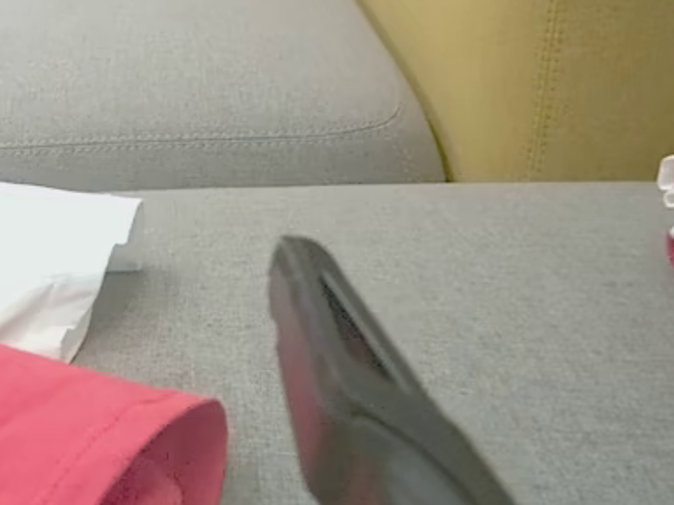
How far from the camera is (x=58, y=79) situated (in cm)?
65.3

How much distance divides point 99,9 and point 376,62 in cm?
26.4

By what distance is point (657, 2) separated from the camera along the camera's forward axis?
552 mm

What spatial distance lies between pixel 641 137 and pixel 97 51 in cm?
39.8

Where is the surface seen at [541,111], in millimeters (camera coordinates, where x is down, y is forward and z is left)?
(-91, 601, -125)

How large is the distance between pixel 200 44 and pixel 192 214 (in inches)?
12.91

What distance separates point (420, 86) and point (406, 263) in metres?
0.413

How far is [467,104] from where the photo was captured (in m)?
0.667

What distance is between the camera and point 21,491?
8.24 inches

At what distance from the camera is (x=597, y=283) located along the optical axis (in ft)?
1.238

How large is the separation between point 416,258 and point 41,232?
15.8 centimetres

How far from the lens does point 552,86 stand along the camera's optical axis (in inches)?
23.23

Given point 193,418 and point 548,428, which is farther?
point 548,428

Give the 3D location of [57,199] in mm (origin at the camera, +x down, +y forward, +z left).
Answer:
(-22, 344, 114)

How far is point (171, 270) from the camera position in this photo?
1.190ft

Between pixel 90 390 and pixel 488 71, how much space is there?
459 millimetres

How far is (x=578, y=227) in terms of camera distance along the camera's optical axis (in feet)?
1.391

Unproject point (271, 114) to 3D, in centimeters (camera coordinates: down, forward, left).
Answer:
(-10.1, 64.3, 4.7)

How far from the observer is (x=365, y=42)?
778 millimetres
